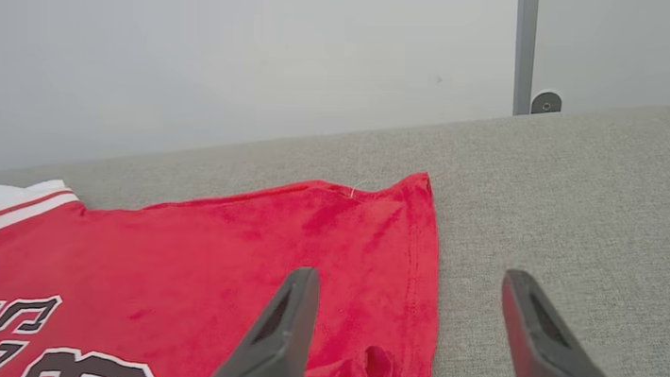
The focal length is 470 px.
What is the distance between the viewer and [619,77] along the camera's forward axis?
22.73 inches

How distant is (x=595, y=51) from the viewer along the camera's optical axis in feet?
1.85

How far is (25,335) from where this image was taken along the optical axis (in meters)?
0.29

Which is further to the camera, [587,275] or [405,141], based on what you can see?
[405,141]

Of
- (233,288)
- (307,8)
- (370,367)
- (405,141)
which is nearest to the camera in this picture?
(370,367)

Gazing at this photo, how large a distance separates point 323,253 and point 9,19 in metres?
0.55

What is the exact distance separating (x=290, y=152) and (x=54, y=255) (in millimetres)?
182

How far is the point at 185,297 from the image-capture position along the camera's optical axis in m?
0.29

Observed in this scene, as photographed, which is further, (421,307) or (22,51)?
(22,51)

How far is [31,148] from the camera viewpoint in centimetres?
69.5

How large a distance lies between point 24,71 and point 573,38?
0.70 m

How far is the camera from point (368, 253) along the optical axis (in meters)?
0.28

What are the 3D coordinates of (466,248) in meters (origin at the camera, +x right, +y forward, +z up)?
(0.079, 0.272, -0.037)

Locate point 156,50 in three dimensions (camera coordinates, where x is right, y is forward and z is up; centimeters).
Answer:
(-21.9, 61.2, 17.0)

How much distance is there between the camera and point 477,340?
0.22 meters

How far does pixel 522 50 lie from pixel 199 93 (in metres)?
0.42

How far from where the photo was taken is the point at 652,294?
0.22m

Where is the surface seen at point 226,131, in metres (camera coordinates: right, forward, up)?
(-0.145, 0.663, 0.077)

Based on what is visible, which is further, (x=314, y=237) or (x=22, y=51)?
(x=22, y=51)

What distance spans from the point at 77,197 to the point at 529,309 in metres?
0.42

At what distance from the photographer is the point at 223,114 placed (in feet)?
2.14

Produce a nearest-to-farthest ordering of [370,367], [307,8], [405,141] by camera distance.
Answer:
1. [370,367]
2. [405,141]
3. [307,8]

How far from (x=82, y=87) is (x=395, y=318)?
1.880 feet
